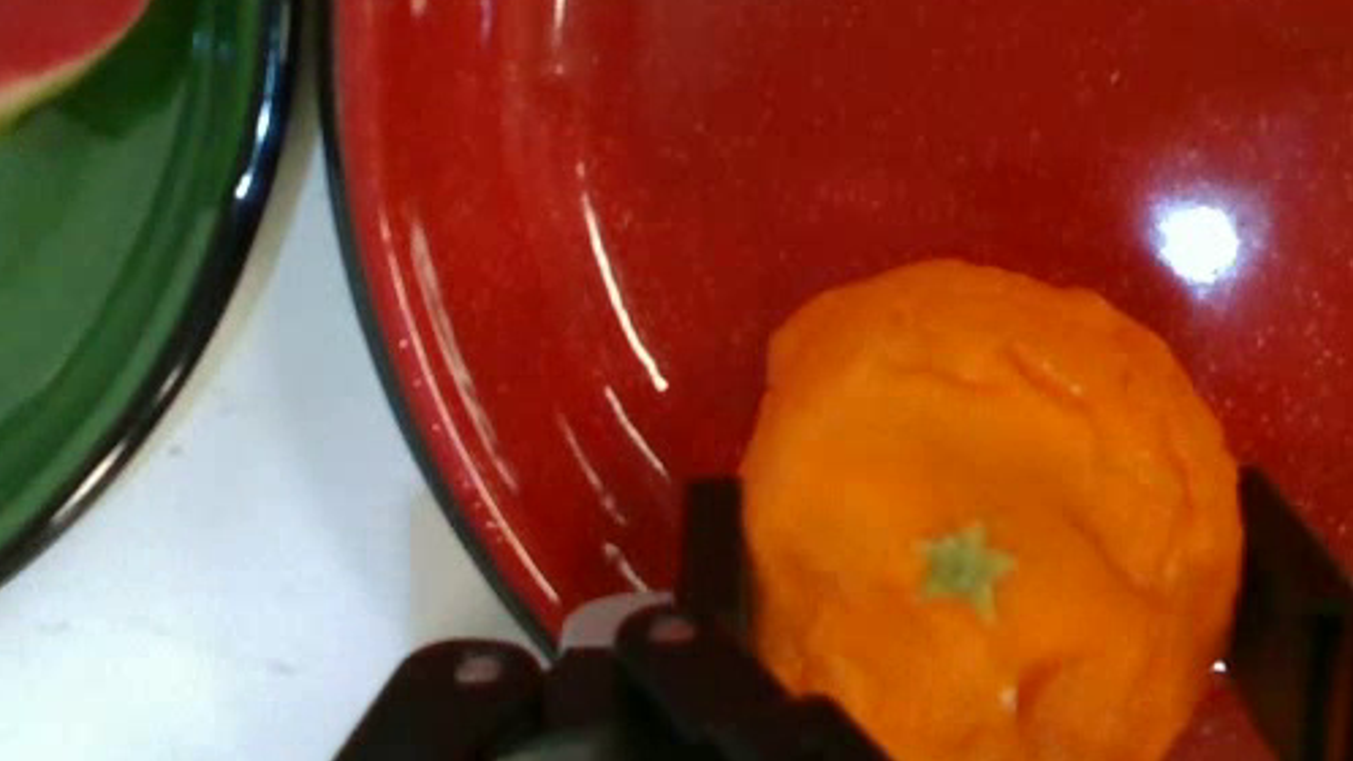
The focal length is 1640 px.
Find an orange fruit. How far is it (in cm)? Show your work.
Location: (993, 531)
Edges: (748, 536), (1240, 536)
Size in pixels = 1240 − 748 = 492 px
Actual size ≈ 4.9 cm
Depth = focal length × actual size ÷ size in pixels = 1640 × 4.9 ÷ 492 = 16.3 cm
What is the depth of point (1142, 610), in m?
0.159
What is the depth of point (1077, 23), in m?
0.236
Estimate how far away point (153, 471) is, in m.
0.267
